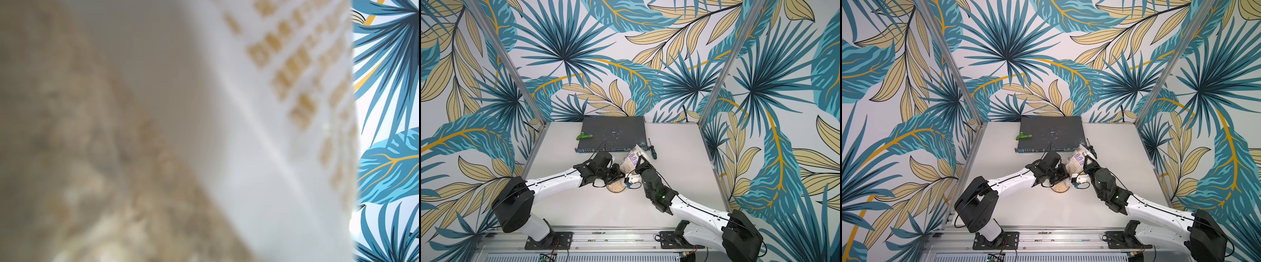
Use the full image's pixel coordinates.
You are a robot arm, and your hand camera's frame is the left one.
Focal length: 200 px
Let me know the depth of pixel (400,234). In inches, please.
22.8 in
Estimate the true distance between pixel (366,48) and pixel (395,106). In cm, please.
16.1 cm
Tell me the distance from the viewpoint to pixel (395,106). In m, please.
0.486 m
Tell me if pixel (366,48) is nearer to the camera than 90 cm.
yes
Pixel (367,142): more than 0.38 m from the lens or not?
yes
